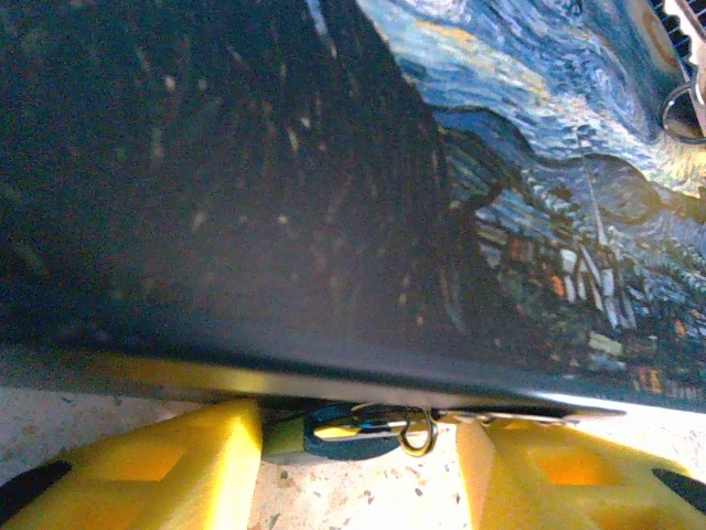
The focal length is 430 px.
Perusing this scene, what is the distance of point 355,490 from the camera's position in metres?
0.110

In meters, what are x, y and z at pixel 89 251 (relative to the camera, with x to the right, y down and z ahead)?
(-0.016, -0.001, 0.025)

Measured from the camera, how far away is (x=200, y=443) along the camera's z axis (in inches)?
2.75

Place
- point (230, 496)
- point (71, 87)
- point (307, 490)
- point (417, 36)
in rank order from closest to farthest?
1. point (71, 87)
2. point (417, 36)
3. point (230, 496)
4. point (307, 490)

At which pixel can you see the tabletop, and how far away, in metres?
(363,504), 0.110 metres

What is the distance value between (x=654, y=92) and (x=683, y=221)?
0.037 metres

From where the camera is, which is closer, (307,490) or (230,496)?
(230,496)

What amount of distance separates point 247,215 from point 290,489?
9.0 cm

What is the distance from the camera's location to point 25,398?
3.14 inches

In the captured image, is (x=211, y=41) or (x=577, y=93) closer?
(x=211, y=41)

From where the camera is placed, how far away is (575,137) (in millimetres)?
70

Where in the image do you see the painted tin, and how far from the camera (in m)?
[530,222], 0.054 m

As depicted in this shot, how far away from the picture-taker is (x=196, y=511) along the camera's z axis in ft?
0.197

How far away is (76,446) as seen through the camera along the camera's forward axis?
0.269 ft

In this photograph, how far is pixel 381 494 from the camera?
11.4 cm

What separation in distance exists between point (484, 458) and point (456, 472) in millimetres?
63

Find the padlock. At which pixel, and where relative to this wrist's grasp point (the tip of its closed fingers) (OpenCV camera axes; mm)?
(348,433), offset (-2, -2, -10)

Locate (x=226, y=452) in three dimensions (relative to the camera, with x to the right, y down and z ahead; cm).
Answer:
(-2.1, 3.2, 7.2)

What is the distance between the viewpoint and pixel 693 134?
0.111m

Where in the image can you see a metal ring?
(417, 433)

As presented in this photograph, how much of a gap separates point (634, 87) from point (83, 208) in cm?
11.3
